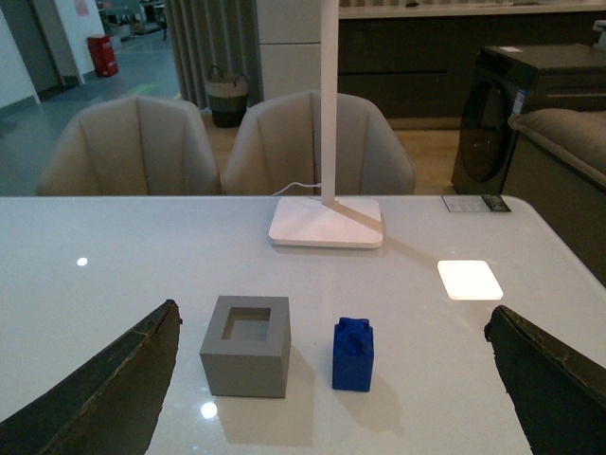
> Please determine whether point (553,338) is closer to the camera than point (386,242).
Yes.
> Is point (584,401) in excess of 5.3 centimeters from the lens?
Yes.
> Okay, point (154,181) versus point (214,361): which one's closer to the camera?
point (214,361)
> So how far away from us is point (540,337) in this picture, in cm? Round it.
8
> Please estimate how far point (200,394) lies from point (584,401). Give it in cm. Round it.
44
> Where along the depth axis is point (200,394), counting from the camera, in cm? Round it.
44
